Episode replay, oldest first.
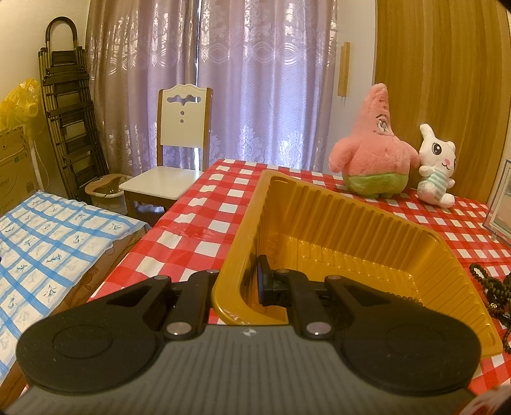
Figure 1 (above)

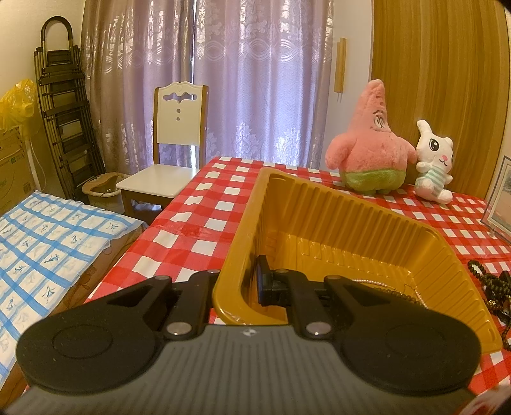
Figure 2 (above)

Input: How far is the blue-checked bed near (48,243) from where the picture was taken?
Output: 24.6 in
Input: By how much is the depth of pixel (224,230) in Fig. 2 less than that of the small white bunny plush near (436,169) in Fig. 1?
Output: 3.2 in
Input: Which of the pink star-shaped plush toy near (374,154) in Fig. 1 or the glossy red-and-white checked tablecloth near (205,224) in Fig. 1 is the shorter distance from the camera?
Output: The glossy red-and-white checked tablecloth
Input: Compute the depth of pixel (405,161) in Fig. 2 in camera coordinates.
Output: 16.7 in
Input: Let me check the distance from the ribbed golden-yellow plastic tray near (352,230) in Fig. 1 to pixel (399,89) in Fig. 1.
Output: 16.7 in
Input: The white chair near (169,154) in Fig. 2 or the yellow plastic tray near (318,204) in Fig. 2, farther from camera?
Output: The white chair
